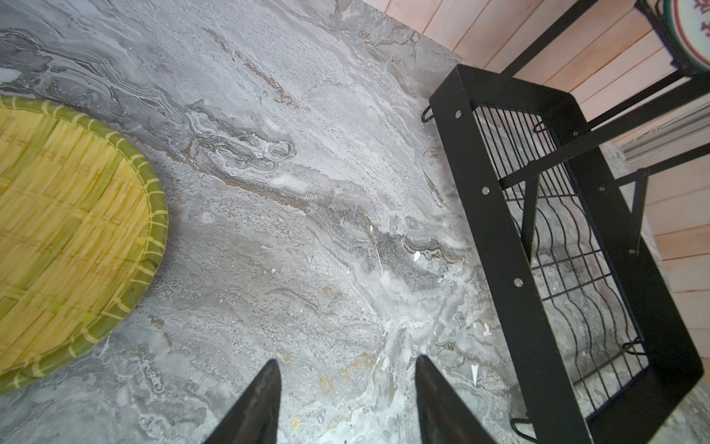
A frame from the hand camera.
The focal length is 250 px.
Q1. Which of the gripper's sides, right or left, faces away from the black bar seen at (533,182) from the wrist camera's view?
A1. left

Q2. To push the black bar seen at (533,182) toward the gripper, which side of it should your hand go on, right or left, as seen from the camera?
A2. right

